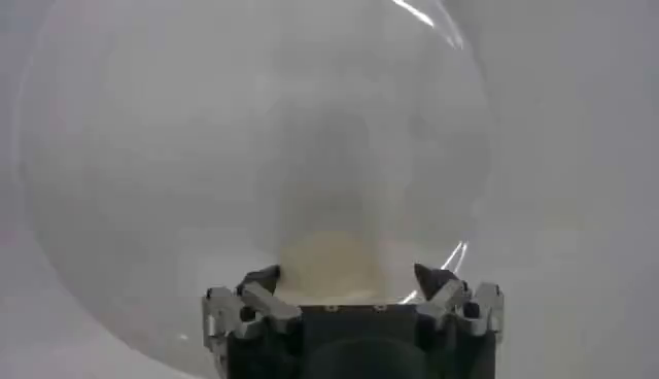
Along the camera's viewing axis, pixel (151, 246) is 0.225m out.
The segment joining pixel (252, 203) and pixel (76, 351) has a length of 0.155m.
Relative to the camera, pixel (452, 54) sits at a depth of 0.243m.
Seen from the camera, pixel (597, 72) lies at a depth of 0.285m.
